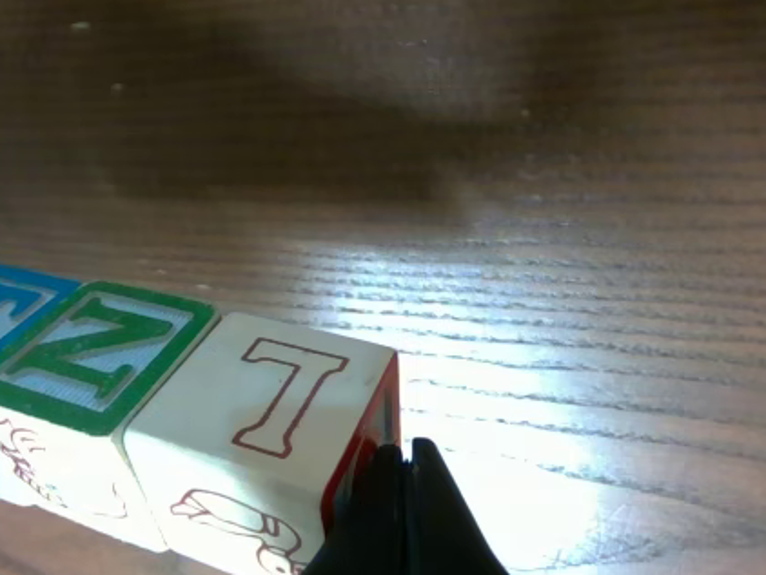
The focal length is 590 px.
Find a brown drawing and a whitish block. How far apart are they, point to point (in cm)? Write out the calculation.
Brown drawing: pixel (206, 506), depth: about 8.2 cm
Whitish block: pixel (258, 430), depth: about 7.9 cm
Offset in the image plane: about 1.4 cm
Depth offset = 8.2 - 7.9 = 0.3 cm
Straight-line distance = sqrt(offset in the image plane^2 + depth offset^2) = sqrt(1.4^2 + 0.3^2) = 1.4 cm
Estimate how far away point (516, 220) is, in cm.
14.1
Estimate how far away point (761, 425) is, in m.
0.14
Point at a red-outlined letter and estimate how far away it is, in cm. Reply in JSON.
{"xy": [311, 363], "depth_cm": 8.9}
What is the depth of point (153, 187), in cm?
16.2
